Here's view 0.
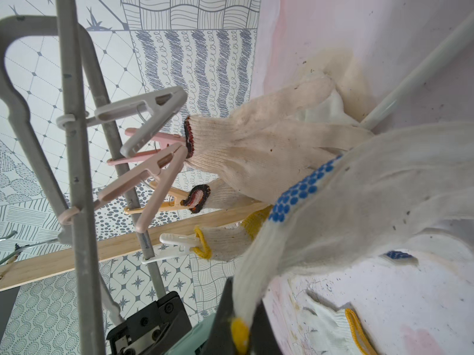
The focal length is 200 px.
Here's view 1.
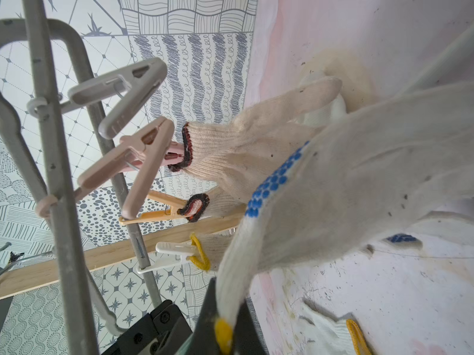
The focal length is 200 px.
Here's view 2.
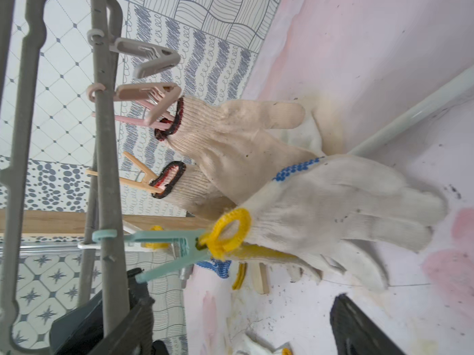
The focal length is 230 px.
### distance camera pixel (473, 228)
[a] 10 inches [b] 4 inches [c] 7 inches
c

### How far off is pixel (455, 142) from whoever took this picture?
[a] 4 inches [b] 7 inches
b

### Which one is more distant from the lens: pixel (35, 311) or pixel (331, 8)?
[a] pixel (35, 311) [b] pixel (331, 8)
a

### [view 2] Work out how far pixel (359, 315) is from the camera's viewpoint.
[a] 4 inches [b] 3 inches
b

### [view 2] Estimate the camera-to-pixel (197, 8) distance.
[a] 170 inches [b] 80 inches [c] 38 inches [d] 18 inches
d

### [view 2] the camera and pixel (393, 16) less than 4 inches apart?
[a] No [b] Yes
a

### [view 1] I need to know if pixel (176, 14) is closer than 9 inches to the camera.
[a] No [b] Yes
a

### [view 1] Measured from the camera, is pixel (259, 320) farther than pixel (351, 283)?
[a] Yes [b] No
a

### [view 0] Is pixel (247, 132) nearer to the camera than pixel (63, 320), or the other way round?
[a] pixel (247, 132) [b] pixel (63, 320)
a

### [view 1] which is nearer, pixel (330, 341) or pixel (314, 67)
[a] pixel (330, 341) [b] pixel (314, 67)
b

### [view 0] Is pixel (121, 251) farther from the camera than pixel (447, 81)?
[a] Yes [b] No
a

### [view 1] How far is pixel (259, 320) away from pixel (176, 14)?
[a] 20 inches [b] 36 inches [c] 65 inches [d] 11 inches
b

